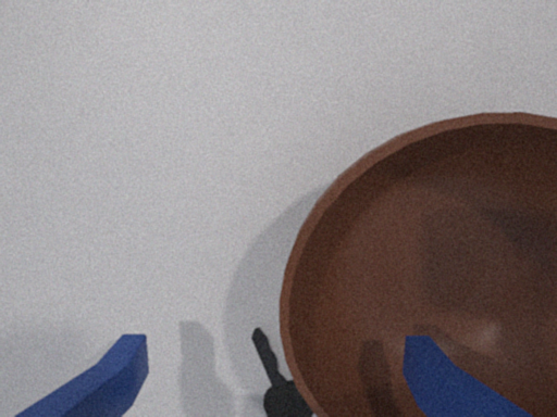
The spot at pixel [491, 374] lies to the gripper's right.
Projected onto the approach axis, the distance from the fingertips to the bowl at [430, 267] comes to 0.029 m.
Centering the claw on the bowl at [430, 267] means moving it 0.063 m to the right and 0.022 m up.
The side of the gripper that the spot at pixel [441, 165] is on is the right.
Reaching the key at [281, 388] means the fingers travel 0.002 m to the right, 0.038 m down and 0.032 m forward.
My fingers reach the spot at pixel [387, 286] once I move 0.047 m to the right, 0.013 m up and 0.029 m forward.
